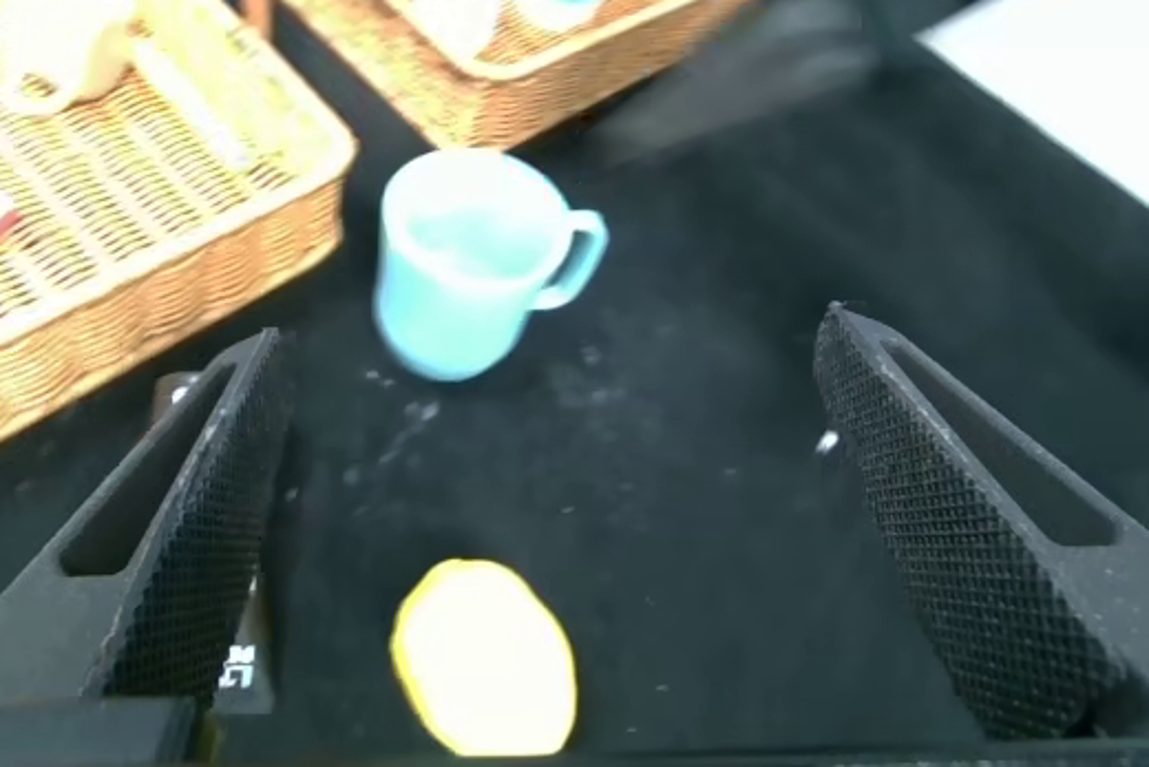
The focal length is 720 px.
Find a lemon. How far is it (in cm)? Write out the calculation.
Position in the image: (489, 657)
Edge pixels: (392, 658), (573, 658)
Size in the image = 573 - 392 = 181 px
Real size ≈ 6.8 cm
Distance from the camera = focal length × real size / size in the image = 720 × 6.8 / 181 = 27.0 cm
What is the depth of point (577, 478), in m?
0.36
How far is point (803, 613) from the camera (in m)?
0.35
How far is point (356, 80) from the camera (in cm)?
46.7
